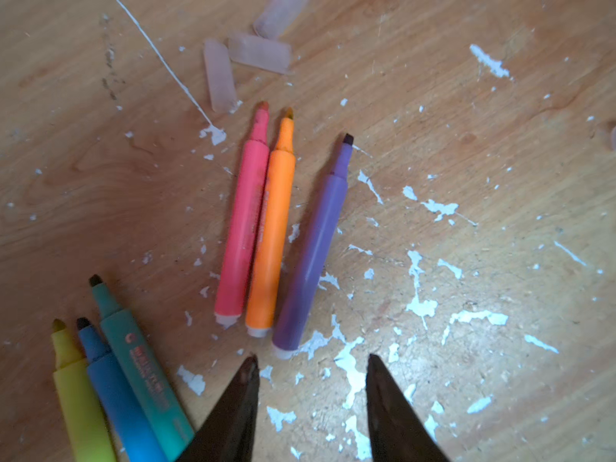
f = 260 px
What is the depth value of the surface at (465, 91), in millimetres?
Relative to the camera, the surface at (465, 91) sits at a depth of 157 mm.

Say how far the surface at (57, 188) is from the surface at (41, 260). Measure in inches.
Taking depth into account, the surface at (57, 188) and the surface at (41, 260) are 1.7 in apart.

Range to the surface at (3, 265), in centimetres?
In camera coordinates, the surface at (3, 265) has a depth of 16.7 cm.

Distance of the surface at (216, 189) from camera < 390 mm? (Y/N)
Y

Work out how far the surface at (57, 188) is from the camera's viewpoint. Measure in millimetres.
From the viewpoint of this photo, the surface at (57, 188) is 167 mm away.

